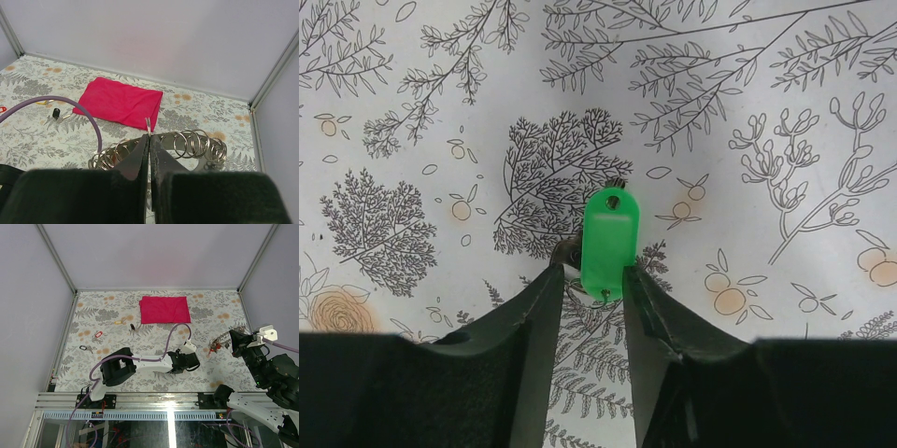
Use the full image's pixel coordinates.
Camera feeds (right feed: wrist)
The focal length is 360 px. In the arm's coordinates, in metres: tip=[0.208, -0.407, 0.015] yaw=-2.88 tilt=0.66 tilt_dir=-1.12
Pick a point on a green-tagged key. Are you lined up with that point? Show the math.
Green-tagged key: pixel (609, 241)
Where the gripper would land, going straight down: (590, 274)
Offset right in the image ≈ 0.008 m
Offset up in the image ≈ 0.014 m
Image right, in the arm's axes = (cos(yaw), sin(yaw)) = (cos(-2.88), sin(-2.88)) = (-0.966, -0.259)
Image up, in the arm's axes = (-sin(yaw), cos(yaw)) = (0.259, -0.966)
Move = offset right × image right + offset up × image up = 0.008 × (-0.966, -0.259) + 0.014 × (0.259, -0.966) = (-0.004, -0.016) m
Target = tip + move = (0.208, -0.407) + (-0.004, -0.016) = (0.204, -0.423) m
Length of the move = √((-0.004)² + (-0.016)²) = 0.016 m
Lined up (within 0.02 m)? 0.016 < 0.02, so yes
